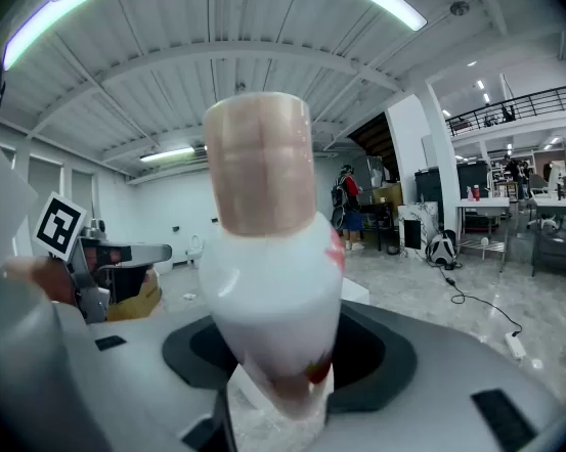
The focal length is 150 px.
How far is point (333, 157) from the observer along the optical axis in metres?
4.97

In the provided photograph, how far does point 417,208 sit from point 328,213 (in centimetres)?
339.3

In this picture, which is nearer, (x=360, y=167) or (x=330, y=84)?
(x=330, y=84)

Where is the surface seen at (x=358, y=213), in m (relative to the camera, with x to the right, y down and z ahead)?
(1.371, -0.225, 2.598)

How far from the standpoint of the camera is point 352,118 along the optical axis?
2.79 metres

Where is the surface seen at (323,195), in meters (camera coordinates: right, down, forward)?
(1.364, -1.005, 4.960)

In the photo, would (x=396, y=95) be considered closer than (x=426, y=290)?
No

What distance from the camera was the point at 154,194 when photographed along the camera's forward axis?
3.46 m

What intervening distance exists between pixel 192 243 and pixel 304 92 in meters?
4.09

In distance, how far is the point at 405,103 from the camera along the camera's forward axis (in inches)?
91.23

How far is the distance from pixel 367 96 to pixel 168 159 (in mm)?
4621

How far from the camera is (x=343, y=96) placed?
7.092ft

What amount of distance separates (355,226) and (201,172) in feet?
13.19

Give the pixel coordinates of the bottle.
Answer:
(268, 253)

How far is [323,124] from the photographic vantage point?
10.108 feet

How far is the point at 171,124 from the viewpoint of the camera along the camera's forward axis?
2.09 m

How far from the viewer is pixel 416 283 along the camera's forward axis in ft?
4.32

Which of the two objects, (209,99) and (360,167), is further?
(360,167)
